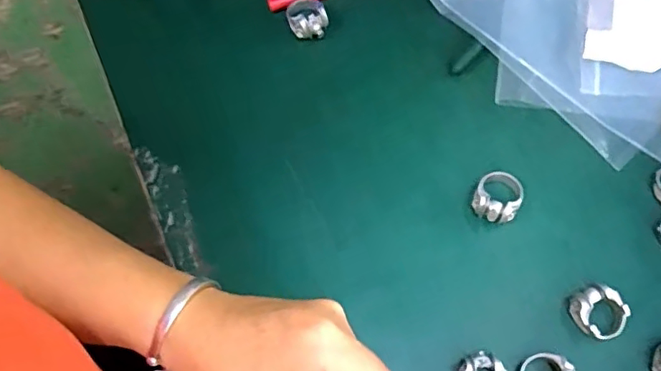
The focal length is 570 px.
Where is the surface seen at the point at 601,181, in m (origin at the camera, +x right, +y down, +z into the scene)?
(0.165, -0.002, 0.339)

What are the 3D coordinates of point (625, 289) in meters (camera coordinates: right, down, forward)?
(0.172, 0.061, 0.317)

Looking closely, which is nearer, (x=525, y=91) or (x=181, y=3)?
(x=525, y=91)

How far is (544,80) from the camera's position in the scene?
1.176 ft

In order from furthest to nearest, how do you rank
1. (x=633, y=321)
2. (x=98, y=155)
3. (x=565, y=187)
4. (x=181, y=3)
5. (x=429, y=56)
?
(x=98, y=155), (x=181, y=3), (x=429, y=56), (x=565, y=187), (x=633, y=321)

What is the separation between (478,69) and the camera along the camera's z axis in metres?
0.371

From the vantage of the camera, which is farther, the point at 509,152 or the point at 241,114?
the point at 241,114

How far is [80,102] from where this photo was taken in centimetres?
132.2

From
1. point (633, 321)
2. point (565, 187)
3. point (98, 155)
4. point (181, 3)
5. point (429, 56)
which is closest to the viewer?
point (633, 321)

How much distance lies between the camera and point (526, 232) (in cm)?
33.2

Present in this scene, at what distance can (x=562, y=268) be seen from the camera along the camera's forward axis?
323 mm

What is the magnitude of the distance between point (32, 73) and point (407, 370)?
1.384 metres

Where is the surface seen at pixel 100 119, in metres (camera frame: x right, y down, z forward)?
(-0.509, -0.141, 1.305)

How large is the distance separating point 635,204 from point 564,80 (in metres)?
0.090

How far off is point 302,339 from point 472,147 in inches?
7.03

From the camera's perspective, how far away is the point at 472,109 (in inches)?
14.50

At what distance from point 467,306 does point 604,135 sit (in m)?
0.141

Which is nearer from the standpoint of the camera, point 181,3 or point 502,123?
point 502,123

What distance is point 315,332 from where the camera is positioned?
0.820 ft

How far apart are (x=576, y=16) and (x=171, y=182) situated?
0.280 meters

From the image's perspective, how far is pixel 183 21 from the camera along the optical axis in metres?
0.433

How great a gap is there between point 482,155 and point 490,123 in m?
0.024

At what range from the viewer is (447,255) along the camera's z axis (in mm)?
334
